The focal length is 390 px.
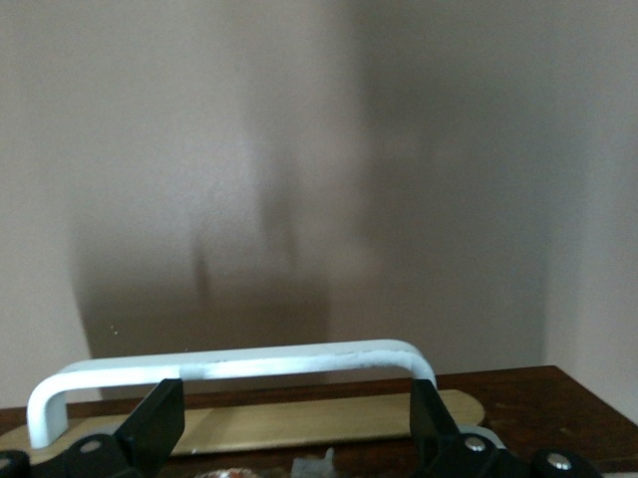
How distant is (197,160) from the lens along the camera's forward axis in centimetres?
26.8

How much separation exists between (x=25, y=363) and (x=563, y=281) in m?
0.423

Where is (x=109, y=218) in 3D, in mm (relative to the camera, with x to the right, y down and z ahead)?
(-153, -18, 275)

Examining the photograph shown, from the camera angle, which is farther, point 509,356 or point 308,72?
point 509,356

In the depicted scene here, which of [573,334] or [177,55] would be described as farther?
[573,334]

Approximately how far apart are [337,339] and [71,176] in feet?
0.741

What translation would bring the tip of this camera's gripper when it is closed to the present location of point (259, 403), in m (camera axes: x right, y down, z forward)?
(-0.021, 0.019, 0.032)

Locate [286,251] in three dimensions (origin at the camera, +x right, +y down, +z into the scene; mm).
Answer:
(-26, 6, 284)

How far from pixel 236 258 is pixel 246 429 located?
0.464 ft

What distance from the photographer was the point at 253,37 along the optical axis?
0.825 ft

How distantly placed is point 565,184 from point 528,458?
201 mm

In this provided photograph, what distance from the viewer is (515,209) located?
0.926 ft

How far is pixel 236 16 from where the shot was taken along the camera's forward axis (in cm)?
24.9

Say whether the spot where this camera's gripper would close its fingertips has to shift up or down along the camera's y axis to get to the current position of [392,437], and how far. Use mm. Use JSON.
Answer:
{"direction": "down", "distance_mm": 18}

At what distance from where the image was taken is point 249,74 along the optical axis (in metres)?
0.257

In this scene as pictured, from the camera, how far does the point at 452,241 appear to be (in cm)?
28.6

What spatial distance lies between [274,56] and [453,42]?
11.9cm

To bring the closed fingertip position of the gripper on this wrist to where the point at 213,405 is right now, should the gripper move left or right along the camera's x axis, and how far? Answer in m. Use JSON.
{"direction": "left", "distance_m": 0.044}

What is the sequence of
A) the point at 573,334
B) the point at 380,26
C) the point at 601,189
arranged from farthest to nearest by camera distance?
the point at 573,334 > the point at 601,189 > the point at 380,26

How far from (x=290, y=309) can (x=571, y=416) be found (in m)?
0.185

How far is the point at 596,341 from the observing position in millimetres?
308

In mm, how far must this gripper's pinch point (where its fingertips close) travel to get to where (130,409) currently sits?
98

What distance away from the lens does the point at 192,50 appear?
0.252m

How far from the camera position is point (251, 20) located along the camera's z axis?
0.249 meters

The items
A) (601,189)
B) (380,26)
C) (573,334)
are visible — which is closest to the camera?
(380,26)

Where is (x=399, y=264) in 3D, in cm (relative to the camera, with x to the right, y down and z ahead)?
(5.8, 1.6, 28.9)
